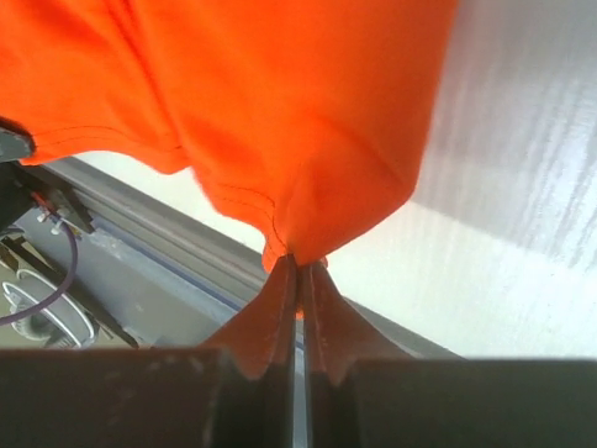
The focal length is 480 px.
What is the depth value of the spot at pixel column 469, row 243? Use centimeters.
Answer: 17
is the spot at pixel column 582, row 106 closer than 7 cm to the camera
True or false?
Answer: false
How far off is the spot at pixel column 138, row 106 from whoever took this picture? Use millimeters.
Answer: 201
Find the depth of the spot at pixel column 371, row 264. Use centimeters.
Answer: 22
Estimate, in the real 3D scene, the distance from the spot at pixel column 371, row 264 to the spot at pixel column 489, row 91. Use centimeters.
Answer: 11
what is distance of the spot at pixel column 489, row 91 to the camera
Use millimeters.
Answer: 118
